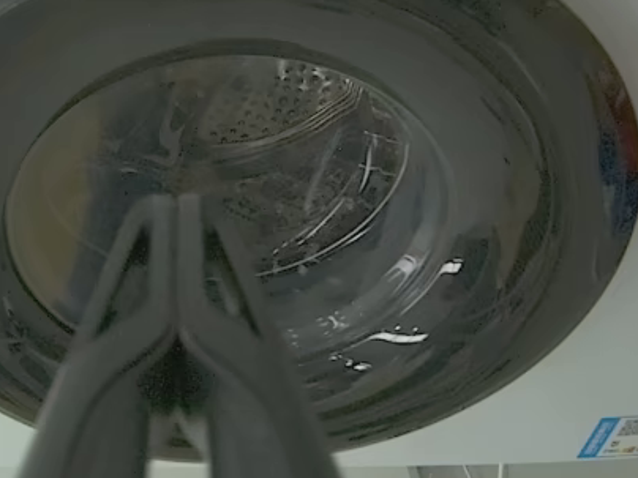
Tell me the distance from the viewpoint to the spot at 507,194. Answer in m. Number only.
0.503
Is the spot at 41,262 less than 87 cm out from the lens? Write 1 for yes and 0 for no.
1
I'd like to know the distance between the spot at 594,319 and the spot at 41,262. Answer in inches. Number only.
16.8
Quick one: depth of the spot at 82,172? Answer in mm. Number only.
509
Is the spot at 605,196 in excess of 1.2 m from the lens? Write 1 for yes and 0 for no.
0
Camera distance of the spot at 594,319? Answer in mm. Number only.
662
